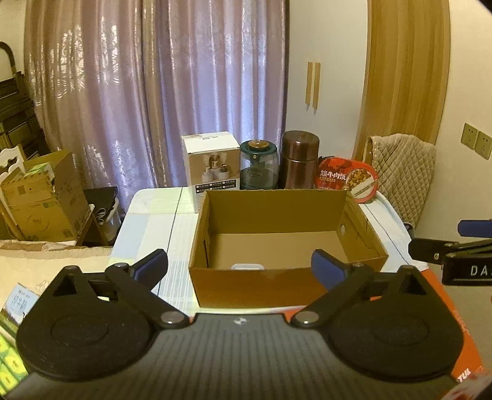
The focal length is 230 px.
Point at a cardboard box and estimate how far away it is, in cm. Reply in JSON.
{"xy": [274, 230], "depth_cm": 55.1}
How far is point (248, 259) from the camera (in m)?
0.492
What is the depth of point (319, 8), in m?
0.721
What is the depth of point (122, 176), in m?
1.527
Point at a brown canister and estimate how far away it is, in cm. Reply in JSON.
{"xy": [299, 147], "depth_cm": 58.5}
